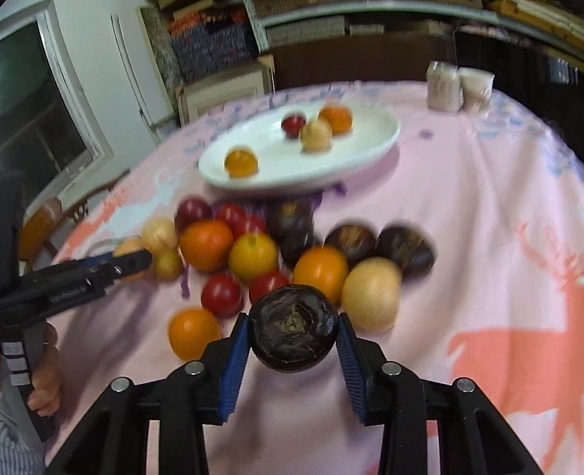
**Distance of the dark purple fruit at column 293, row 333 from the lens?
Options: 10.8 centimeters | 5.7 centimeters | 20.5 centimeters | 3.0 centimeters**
10.8 centimeters

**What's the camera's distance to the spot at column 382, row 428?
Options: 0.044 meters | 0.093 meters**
0.093 meters

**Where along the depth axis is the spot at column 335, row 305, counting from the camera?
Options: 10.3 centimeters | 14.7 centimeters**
14.7 centimeters

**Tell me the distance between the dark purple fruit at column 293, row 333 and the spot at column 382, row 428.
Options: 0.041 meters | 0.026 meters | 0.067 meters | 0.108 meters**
0.067 meters

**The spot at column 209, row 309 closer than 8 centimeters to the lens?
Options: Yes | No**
No

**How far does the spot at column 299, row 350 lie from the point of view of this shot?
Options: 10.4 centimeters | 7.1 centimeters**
10.4 centimeters

